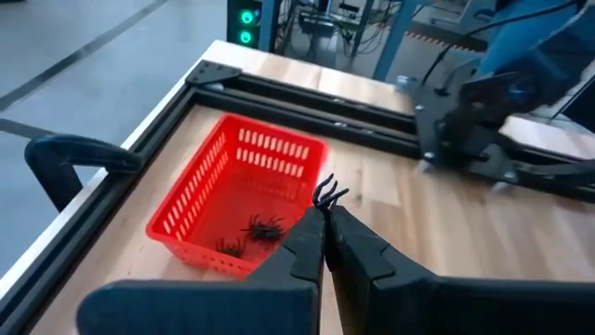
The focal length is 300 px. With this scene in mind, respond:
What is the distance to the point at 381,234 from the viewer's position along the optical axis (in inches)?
12.37

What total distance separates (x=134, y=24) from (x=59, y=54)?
60.0 cm

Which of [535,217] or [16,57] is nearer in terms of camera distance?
[535,217]

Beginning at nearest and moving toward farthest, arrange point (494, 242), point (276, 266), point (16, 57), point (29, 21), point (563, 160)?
1. point (276, 266)
2. point (494, 242)
3. point (563, 160)
4. point (16, 57)
5. point (29, 21)

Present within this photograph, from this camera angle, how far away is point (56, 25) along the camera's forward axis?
6.693ft

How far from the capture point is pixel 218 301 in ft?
0.113

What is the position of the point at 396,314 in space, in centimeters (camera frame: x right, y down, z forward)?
(1.6, 2.4, 4.9)

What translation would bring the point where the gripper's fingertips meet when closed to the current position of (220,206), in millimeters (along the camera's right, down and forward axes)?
(-90, 18, 195)

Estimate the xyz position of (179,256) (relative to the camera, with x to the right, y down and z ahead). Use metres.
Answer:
(-0.099, 0.071, 0.247)

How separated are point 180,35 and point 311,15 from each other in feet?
3.245

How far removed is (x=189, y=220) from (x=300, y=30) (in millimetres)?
2320

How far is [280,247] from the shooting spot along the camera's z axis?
7.3cm

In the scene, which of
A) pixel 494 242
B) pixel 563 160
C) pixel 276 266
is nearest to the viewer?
pixel 276 266

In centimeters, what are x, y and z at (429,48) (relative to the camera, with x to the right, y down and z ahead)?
(124.0, -115.5, 286.2)

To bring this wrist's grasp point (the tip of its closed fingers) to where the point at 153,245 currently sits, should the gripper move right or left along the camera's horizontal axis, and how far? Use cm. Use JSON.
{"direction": "left", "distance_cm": 13.8}

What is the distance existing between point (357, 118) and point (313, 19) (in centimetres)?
206.4

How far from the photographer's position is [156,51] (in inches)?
79.94

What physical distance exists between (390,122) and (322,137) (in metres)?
0.109

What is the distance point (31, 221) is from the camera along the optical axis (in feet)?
3.628

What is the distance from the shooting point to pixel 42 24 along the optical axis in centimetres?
201.9

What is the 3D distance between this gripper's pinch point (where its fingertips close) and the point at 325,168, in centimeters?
25.7

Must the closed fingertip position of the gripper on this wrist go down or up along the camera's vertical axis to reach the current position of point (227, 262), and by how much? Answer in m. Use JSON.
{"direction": "down", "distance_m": 0.049}

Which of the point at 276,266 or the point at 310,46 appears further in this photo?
the point at 310,46

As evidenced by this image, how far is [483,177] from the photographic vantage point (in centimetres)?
38.5

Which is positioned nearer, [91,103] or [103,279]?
[103,279]

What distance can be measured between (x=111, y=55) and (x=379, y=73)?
1.691 m

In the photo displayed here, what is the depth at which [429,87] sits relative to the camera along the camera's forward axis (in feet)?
1.673
